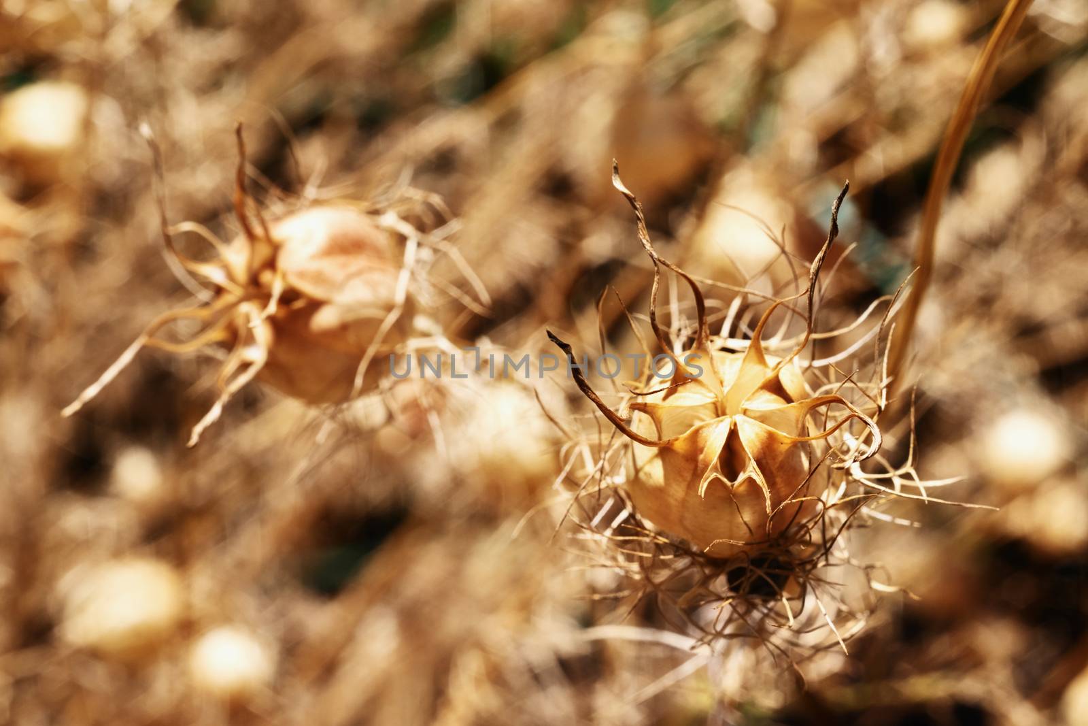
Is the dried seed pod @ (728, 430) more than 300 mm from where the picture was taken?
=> Nope
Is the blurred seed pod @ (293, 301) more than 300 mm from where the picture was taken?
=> Nope
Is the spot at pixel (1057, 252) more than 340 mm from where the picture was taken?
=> Nope
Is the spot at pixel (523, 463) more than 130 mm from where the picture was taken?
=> Yep
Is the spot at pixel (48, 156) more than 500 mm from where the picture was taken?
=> Nope
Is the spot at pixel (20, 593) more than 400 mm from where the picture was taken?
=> Nope
